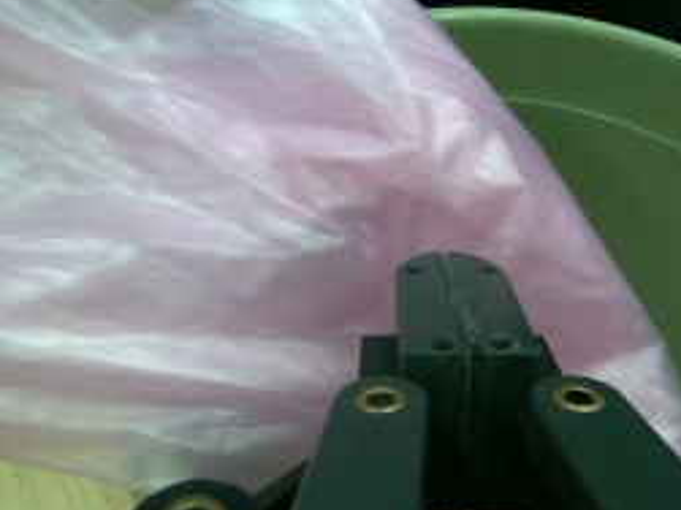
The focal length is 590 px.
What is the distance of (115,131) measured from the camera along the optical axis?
133mm

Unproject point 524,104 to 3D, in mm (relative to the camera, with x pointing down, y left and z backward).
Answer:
(-56, -68, -213)

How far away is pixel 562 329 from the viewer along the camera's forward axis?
12.6cm

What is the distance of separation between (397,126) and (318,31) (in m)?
0.037

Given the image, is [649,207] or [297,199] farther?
[649,207]

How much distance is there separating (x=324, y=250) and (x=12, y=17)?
0.088m

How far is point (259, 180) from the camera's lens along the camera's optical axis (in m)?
0.127

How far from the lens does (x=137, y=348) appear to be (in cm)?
11.5

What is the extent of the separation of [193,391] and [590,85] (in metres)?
0.171

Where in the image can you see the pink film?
(161,180)

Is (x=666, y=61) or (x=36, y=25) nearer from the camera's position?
(x=36, y=25)

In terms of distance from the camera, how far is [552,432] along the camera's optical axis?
0.202 ft

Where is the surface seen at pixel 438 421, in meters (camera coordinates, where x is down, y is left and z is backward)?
(0.022, -0.013, -0.077)

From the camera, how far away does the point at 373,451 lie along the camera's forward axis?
0.197ft

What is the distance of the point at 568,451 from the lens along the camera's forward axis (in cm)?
5.8

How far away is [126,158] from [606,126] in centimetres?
16.7

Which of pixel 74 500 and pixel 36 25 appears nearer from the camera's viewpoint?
pixel 36 25

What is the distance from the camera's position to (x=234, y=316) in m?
0.122
